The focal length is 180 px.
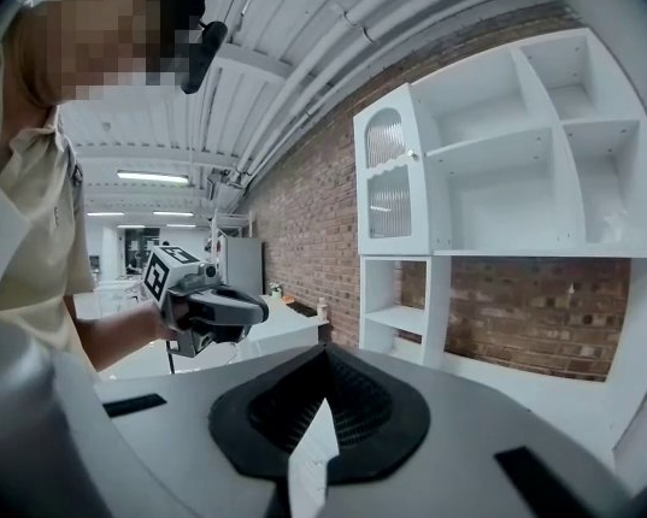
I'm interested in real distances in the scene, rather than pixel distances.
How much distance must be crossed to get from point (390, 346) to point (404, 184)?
767mm

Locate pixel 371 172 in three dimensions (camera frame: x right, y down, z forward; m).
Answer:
(0.188, -0.339, 0.660)

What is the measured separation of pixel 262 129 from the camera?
59.96 inches

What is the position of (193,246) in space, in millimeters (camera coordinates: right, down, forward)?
(-3334, -321, 4096)

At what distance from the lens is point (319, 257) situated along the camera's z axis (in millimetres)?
1513

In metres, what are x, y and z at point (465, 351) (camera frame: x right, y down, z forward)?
(0.633, 0.414, 0.634)

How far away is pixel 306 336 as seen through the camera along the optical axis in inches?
50.77

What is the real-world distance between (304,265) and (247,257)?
3.691 feet

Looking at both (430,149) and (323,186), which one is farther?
(323,186)

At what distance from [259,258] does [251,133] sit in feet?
5.80

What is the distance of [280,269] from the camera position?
219.6 cm

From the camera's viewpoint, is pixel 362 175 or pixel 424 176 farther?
pixel 362 175

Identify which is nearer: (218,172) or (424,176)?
(424,176)

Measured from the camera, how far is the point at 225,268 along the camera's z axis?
7.243 ft

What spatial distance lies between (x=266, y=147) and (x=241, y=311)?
2203 millimetres

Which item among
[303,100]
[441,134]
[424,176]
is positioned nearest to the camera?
[424,176]

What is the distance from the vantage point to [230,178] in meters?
2.77

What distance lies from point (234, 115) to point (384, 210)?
2273 millimetres

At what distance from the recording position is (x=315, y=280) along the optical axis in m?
1.59

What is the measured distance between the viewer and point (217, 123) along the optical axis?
1797 mm

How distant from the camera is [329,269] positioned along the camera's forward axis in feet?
4.65

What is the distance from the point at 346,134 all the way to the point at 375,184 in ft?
2.81

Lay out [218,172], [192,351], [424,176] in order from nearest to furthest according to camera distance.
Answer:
[192,351] → [424,176] → [218,172]
